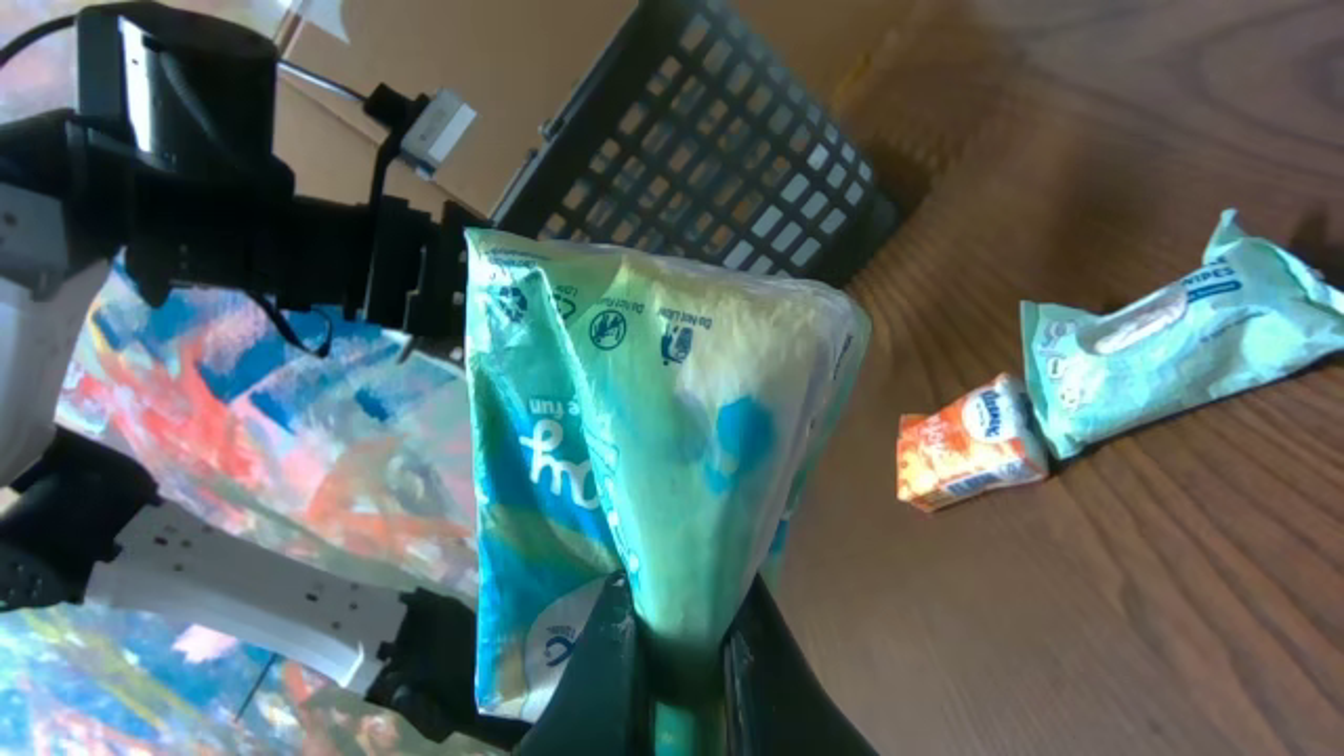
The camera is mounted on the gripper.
- Horizontally, relative to the orange packet at <969, 448>, is the teal packet at <1229, 328> left or right in the picture?
(1) right
(2) left
- 1
- Based on the photo, is the orange packet at <969, 448> too wide to grip with fingers that open to 3 inches?
(1) Yes
(2) No
- 2
- To get to the orange packet at <969, 448>, what vertical direction in the photo does the teal packet at <1229, 328> need to move in?
(1) up
(2) down
- 2
